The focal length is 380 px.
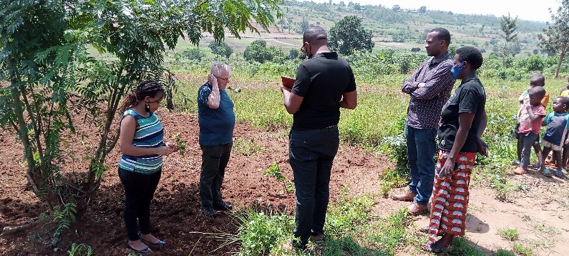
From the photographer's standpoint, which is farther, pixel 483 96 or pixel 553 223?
pixel 553 223

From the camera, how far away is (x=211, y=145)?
12.1 ft

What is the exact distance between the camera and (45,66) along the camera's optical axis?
9.70 ft

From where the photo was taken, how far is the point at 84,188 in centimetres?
381

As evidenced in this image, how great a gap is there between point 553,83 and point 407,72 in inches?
332

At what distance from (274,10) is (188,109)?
5.63 meters

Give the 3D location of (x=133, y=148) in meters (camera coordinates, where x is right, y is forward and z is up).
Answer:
(-1.17, 2.96, -0.16)

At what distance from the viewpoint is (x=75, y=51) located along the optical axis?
268 cm

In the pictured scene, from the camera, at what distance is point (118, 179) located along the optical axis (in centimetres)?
467

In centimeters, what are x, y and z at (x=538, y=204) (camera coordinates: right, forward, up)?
(308, 466, -93)

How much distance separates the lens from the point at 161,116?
7.96 meters

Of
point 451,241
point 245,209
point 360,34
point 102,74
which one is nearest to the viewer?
point 102,74

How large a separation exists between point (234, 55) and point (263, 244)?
42332 millimetres

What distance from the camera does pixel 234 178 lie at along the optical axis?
500 cm

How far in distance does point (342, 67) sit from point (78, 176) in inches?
130

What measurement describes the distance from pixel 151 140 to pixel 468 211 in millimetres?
3484

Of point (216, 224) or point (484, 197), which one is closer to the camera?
point (216, 224)

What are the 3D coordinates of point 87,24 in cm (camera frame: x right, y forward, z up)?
(-147, 286, 77)

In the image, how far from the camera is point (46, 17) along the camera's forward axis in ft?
9.59

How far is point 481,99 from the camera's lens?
122 inches

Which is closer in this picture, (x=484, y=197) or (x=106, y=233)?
(x=106, y=233)

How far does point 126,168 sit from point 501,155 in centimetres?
567

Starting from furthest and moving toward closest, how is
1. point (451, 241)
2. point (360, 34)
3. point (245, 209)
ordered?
point (360, 34) → point (245, 209) → point (451, 241)
